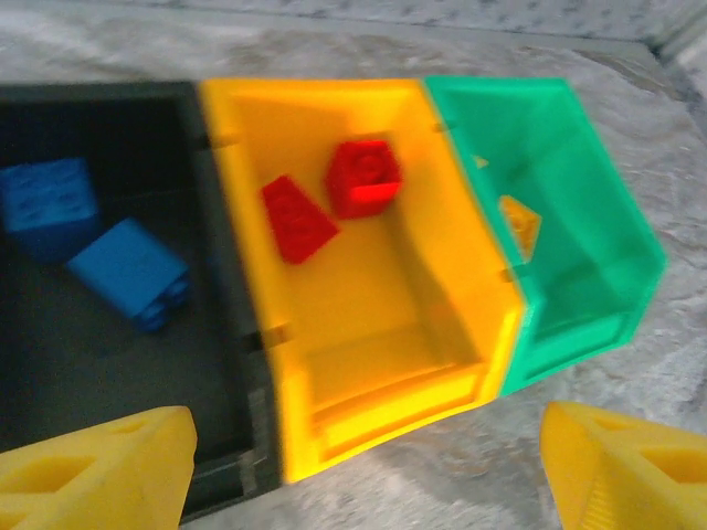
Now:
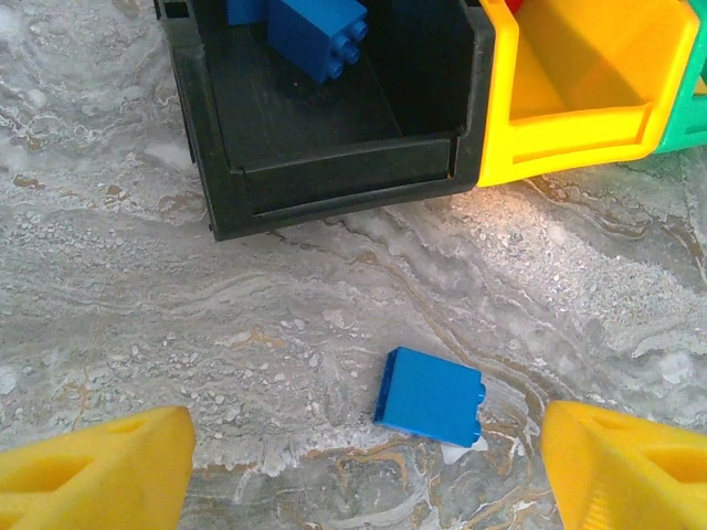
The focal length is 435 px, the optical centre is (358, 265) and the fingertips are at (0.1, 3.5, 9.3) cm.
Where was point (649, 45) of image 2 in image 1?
[483, 309]
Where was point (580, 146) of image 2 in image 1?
[404, 419]
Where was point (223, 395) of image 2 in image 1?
out of view
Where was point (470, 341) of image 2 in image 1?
out of view
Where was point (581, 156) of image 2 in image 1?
[406, 427]
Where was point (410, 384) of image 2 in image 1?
out of view
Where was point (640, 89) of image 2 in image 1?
[478, 344]
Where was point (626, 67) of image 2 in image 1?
[468, 316]
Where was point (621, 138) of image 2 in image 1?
[453, 399]
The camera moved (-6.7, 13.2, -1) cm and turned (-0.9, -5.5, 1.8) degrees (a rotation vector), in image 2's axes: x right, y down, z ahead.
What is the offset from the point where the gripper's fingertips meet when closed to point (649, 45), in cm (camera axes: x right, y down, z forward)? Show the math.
In image 1: (483, 309)
Lens distortion: small
Without the rotation = (483, 309) rotated by (0.9, 5.5, -1.8) degrees = (531, 299)
Disparity in y = 299 - 45 = 254 px
Pixels from centre = 299 - 265 = 34 px
Depth = (focal length * move down - pixels from centre * move ahead) / disparity = (435 * 13.2 - 34 * (-1)) / 254 = (5742 - (-34)) / 254 = 5776 / 254 = 22.7 cm
Right of the camera ~ 15.4 cm
Down from the camera ~ -11.6 cm
Offset = (right, down, depth) - fingertips = (15.4, -11.6, 22.7) - (0.1, 3.5, 9.3) = (15.3, -15.1, 13.4) cm
Between the fingers? no
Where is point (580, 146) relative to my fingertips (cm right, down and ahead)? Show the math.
In image 1: (404, 419)
Lens distortion: small
Without the rotation = (404, 419) rotated by (0.9, 5.5, -1.8) degrees = (451, 411)
Disparity in y = 411 - 146 = 265 px
Pixels from centre = 411 - 265 = 146 px
Depth = (focal length * move down - pixels from centre * move ahead) / disparity = (435 * 13.2 - 146 * (-1)) / 265 = (5742 - (-146)) / 265 = 5888 / 265 = 22.2 cm
Right of the camera = (x - centre x) * depth / focal length = (580 - 358) * 22.2 / 435 = 11.3 cm
Down from the camera = (y - centre y) * depth / focal length = (146 - 265) * 22.2 / 435 = -6.1 cm
Offset = (right, down, depth) - fingertips = (11.3, -6.1, 22.2) - (0.1, 3.5, 9.3) = (11.2, -9.6, 12.9) cm
Between the fingers? no
